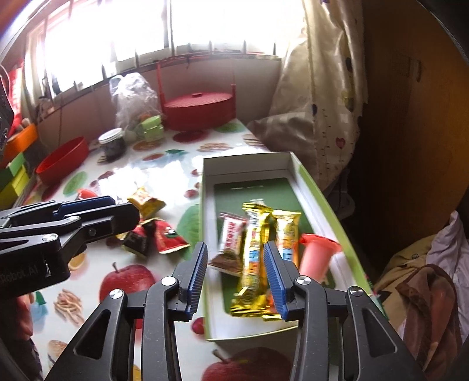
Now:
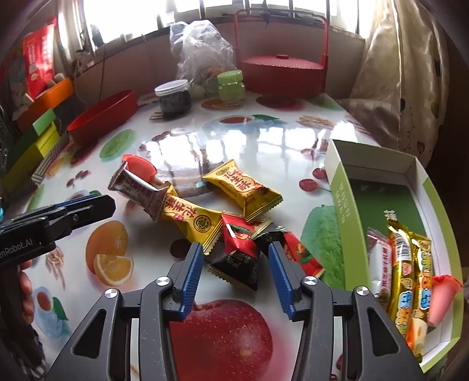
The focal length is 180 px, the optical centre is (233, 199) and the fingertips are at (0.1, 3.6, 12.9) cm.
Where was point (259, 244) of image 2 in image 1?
[146, 228]
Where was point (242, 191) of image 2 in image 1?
[141, 202]
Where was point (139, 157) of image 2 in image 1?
[89, 191]
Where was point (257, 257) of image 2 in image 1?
[145, 236]
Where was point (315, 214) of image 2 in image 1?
[190, 210]
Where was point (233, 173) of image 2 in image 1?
[139, 192]
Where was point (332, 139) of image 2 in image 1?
[203, 158]
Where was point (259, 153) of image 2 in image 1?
[162, 178]
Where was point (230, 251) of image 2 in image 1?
[130, 233]
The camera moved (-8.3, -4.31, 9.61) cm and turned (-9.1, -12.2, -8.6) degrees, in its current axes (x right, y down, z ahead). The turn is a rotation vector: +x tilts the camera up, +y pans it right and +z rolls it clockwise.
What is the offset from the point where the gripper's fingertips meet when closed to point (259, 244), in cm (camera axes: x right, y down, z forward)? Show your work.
In image 1: (146, 228)
Lens distortion: too large to triangulate
Estimated depth ≈ 12.7 cm
Right of the camera = (x − centre x) × depth / focal length = (259 − 233) × 12.7 / 180 = 1.8 cm
Down from the camera = (y − centre y) × depth / focal length = (244 − 199) × 12.7 / 180 = 3.2 cm
From the fingertips = (right, down, depth) − fingertips = (1.8, 3.2, 12.7) − (0.1, 3.6, 12.9) = (1.7, -0.4, -0.2) cm
Would the fingertips close on that exact spot? yes
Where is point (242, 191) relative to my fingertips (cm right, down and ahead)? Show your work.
In image 1: (141, 202)
Lens distortion: too large to triangulate
Estimated depth ≈ 15.3 cm
Right of the camera = (x − centre x) × depth / focal length = (242 − 233) × 15.3 / 180 = 0.8 cm
Down from the camera = (y − centre y) × depth / focal length = (191 − 199) × 15.3 / 180 = -0.7 cm
From the fingertips = (right, down, depth) − fingertips = (0.8, -0.7, 15.3) − (0.1, 3.6, 12.9) = (0.7, -4.3, 2.4) cm
Would the fingertips close on that exact spot? no
